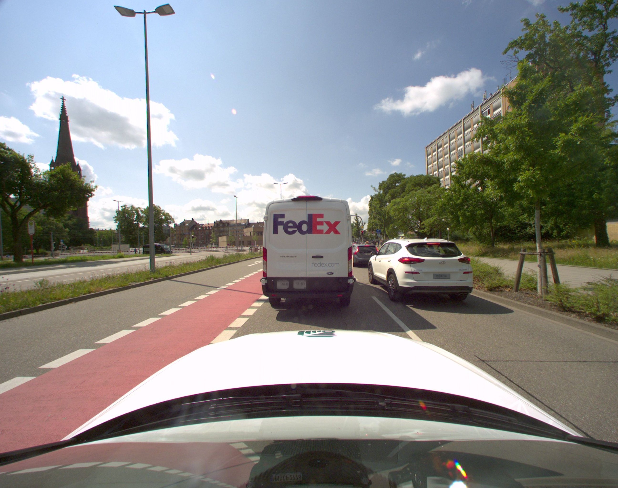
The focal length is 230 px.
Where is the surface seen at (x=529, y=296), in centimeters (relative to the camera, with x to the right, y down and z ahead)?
(539, 132, 577)

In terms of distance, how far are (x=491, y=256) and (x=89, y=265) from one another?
31553mm

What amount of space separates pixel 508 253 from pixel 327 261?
16115mm

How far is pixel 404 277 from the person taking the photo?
556cm

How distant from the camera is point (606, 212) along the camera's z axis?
12.9 meters

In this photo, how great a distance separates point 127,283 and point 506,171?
12.1m

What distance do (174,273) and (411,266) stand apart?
1041 cm

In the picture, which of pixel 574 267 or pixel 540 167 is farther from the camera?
pixel 574 267

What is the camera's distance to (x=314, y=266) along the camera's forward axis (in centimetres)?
484

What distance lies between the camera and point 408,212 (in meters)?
31.6

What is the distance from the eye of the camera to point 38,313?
204 inches

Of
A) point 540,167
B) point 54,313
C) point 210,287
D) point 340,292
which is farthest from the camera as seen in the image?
point 210,287

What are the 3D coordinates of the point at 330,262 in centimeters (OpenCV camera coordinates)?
(35, 41, 489)

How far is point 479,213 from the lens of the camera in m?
15.7

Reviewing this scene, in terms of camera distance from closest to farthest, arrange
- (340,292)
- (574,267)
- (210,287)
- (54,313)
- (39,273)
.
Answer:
(340,292)
(54,313)
(210,287)
(574,267)
(39,273)

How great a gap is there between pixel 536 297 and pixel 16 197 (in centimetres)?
3832

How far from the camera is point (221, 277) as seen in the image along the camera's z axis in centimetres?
1049

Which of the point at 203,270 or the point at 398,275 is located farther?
the point at 203,270

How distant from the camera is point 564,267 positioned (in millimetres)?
9799

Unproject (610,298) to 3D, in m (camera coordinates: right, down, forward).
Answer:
(5.03, 0.93, 3.92)

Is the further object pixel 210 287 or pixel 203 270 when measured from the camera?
pixel 203 270

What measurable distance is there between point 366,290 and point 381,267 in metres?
0.88

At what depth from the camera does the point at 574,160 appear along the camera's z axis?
17.4 feet
